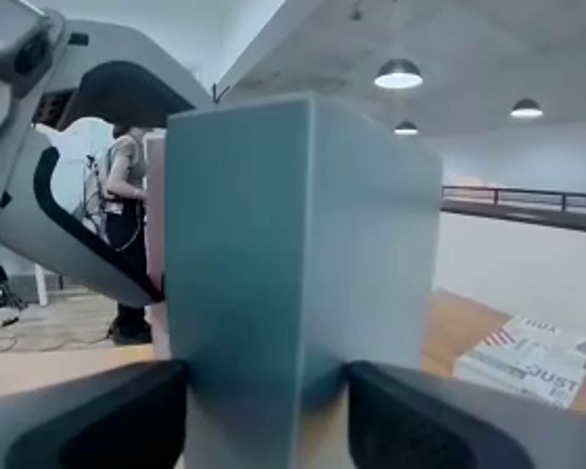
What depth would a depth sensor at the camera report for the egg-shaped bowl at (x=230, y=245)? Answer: Not in view
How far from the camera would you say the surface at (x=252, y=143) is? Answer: About 8.0 cm
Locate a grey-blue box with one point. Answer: (x=298, y=281)
